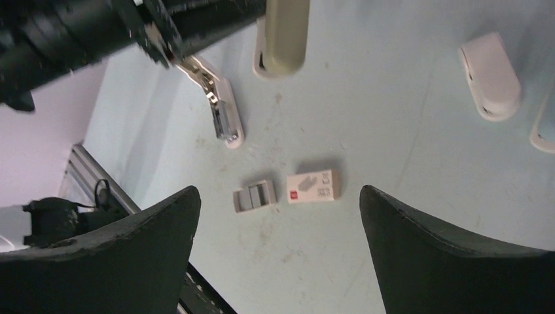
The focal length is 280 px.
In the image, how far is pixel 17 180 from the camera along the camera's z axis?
642mm

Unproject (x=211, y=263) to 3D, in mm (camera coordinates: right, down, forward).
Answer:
(-94, 145, 385)

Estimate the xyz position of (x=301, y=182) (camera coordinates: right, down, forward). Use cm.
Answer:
(2.3, 2.7, 30.1)

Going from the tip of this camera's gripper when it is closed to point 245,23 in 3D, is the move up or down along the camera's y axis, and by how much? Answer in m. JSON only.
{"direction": "up", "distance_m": 0.121}

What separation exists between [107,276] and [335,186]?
236mm

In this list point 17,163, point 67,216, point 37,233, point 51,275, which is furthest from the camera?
point 17,163

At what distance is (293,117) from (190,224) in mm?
225

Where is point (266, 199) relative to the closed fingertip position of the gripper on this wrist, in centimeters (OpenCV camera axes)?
(-1.6, 3.3, 18.6)

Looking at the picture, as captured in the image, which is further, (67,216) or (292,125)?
(67,216)

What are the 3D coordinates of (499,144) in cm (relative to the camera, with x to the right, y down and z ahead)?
(17.5, -1.0, 22.2)

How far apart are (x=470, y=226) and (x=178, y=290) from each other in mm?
226

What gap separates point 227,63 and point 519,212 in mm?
373

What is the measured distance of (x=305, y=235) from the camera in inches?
12.20

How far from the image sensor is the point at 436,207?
9.52 inches

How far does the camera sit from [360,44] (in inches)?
11.71

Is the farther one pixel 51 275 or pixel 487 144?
pixel 487 144

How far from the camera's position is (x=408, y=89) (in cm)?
26.6

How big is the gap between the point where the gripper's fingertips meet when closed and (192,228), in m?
0.05

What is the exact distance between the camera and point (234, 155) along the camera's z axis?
0.38 meters

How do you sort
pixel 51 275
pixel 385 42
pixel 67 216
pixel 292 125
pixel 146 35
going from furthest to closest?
pixel 67 216
pixel 292 125
pixel 385 42
pixel 146 35
pixel 51 275

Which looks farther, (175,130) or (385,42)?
(175,130)

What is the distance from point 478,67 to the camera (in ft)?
0.68

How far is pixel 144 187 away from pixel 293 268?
0.32 metres

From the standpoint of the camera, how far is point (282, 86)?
350 mm

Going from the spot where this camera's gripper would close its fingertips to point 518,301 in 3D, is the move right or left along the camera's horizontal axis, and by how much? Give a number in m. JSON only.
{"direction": "right", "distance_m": 0.046}

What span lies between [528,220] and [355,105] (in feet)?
0.56

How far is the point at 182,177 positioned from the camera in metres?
0.44
